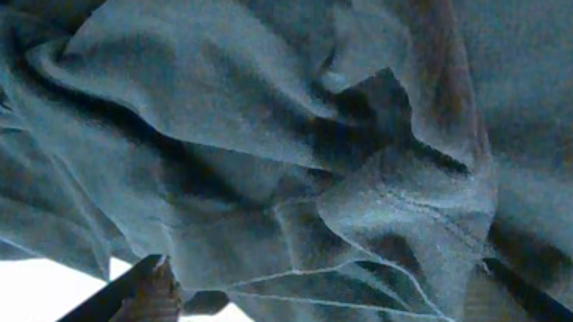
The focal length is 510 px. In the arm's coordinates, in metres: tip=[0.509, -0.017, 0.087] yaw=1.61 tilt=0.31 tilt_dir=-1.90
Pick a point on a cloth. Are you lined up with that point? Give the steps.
Cloth: at (205, 66)
Going straight down, the gripper lands at: (391, 130)
Gap right in the image ≈ -0.063 m
Gap up in the image ≈ 0.018 m
Image right, in the arm's axes = (cos(yaw), sin(yaw)) = (cos(1.61), sin(1.61)) = (-0.039, 0.999)
Image up, in the arm's axes = (-sin(yaw), cos(yaw)) = (-0.999, -0.039)
Move = gap right * image right + gap up * image up = -0.063 * (-0.039, 0.999) + 0.018 * (-0.999, -0.039) = (-0.016, -0.064) m
Target = tip + move = (0.509, -0.017) + (-0.016, -0.064) = (0.493, -0.081) m
Distance to move = sqrt((-0.016)^2 + (-0.064)^2) = 0.066 m
Lined up (within 0.02 m)? 0.066 >= 0.02, so no
